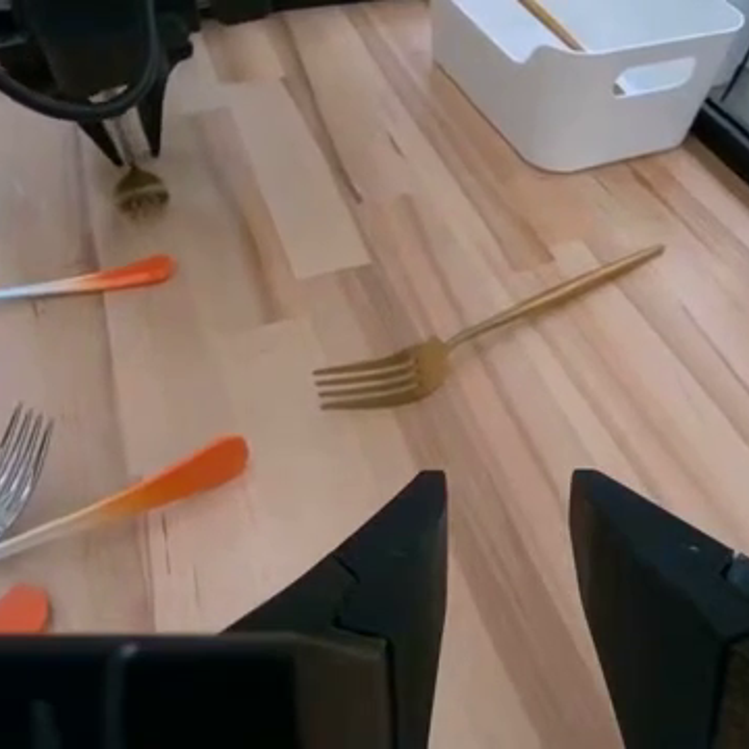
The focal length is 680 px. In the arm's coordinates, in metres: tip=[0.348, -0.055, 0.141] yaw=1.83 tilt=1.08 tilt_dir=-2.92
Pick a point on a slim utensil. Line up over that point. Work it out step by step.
Slim utensil: at (379, 383)
Where the gripper would land: (459, 732)
Error right in the image ≈ -0.036 m
Error up in the image ≈ 0.141 m
Image right, in the arm's axes = (cos(yaw), sin(yaw)) = (cos(1.83), sin(1.83)) = (-0.256, 0.967)
Image up, in the arm's axes = (-sin(yaw), cos(yaw)) = (-0.967, -0.256)
Move = error right · image right + error up · image up = -0.036 · (-0.256, 0.967) + 0.141 · (-0.967, -0.256) = (-0.127, -0.071) m
Goal = tip + move = (0.348, -0.055) + (-0.127, -0.071) = (0.221, -0.126) m
Distance to move = √((-0.127)² + (-0.071)²) = 0.145 m
Lined up before the move (within 0.02 m)? 0.145 ≥ 0.02, so no
